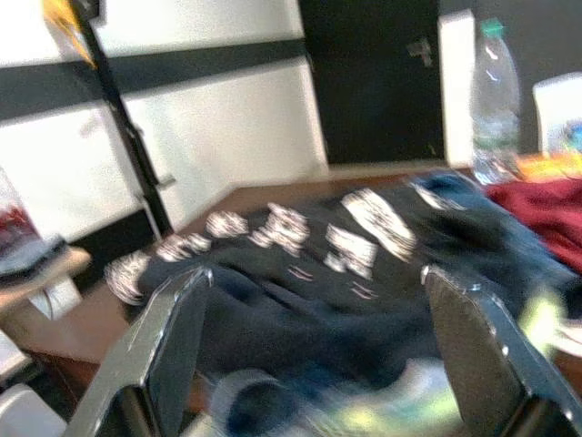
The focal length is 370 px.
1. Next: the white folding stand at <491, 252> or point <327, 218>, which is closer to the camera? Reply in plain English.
I can't find the white folding stand in this picture.
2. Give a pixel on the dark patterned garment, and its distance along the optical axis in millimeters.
<310, 264>, 265 mm
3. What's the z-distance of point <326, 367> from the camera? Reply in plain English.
From the viewpoint of this photo, point <326, 367> is 190 mm away.
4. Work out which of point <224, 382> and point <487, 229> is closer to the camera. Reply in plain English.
Of point <224, 382> and point <487, 229>, nearest the camera position is point <224, 382>.
